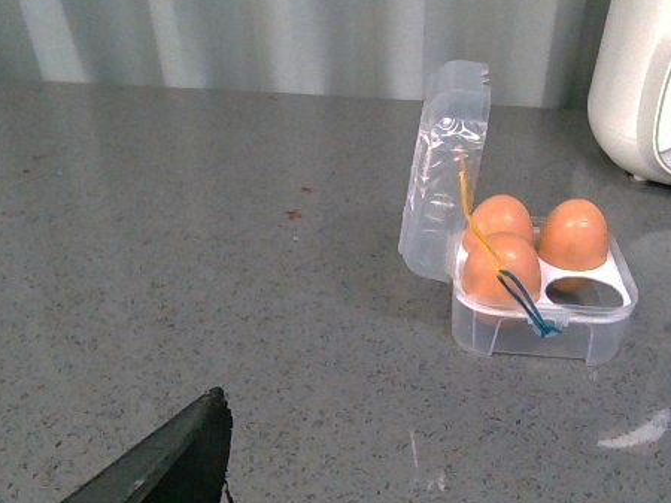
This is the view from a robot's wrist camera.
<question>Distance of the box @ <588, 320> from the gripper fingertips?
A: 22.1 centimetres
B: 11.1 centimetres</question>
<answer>A</answer>
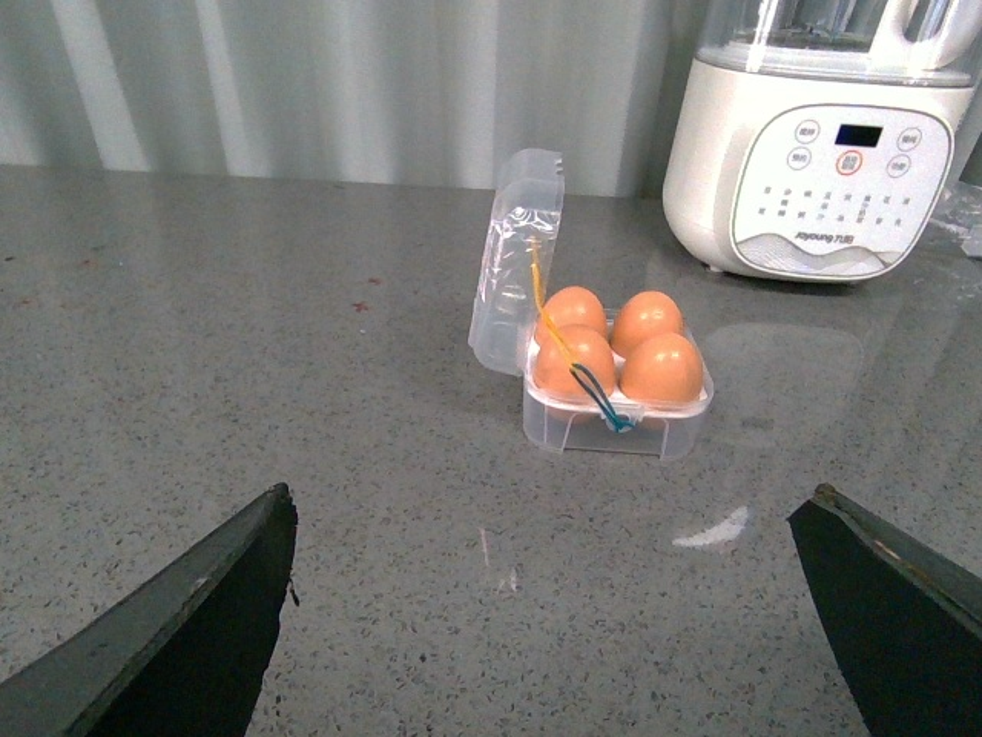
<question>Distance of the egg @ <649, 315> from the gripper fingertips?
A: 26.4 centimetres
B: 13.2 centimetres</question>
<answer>A</answer>
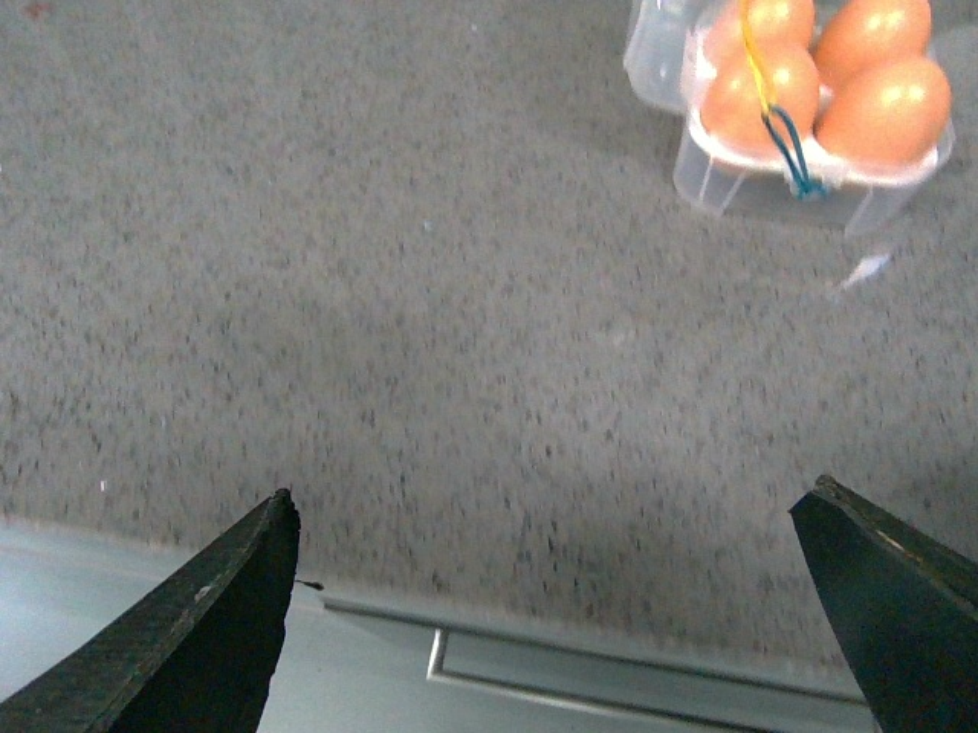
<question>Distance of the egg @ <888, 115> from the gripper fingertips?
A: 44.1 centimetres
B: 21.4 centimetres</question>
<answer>B</answer>
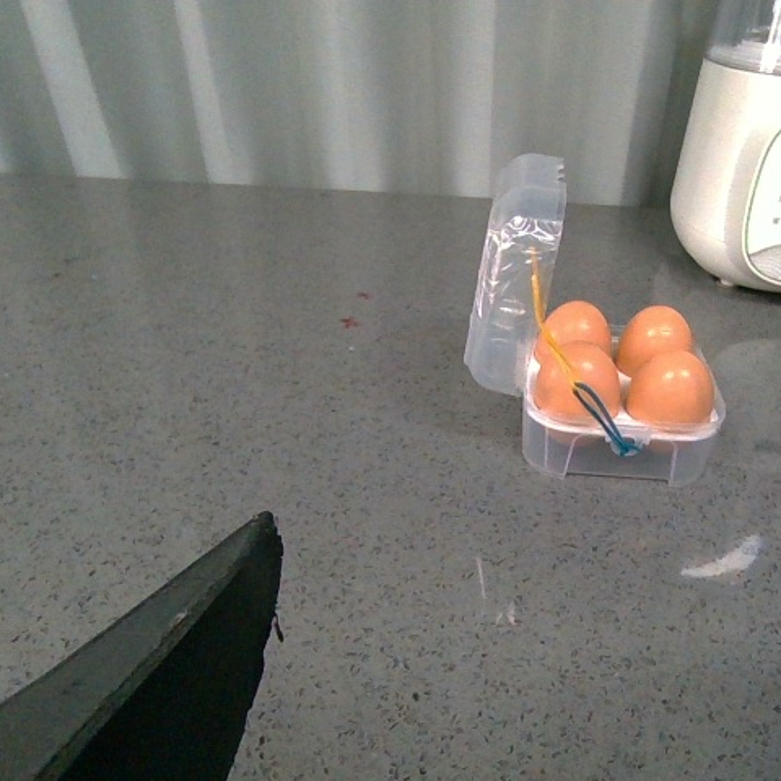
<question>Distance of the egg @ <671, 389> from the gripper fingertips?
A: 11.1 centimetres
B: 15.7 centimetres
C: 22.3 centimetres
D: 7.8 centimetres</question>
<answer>C</answer>
